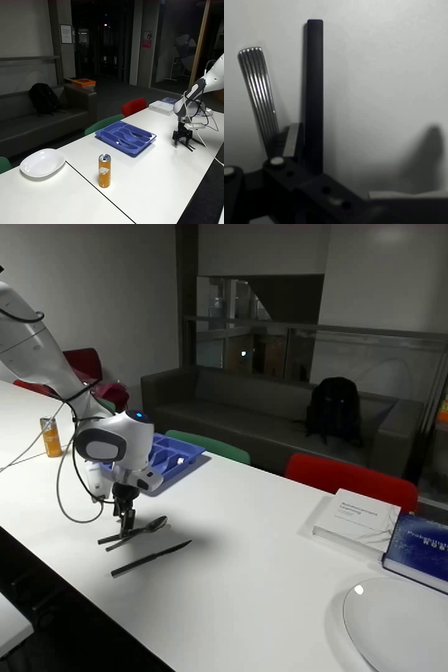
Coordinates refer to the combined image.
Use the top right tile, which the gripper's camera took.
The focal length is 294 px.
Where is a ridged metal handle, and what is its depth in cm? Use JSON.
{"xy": [256, 80], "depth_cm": 16.8}
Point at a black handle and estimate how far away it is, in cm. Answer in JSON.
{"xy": [315, 88], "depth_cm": 16.6}
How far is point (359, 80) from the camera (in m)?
0.175
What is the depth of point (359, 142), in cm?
18.1
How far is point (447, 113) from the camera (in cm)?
18.4
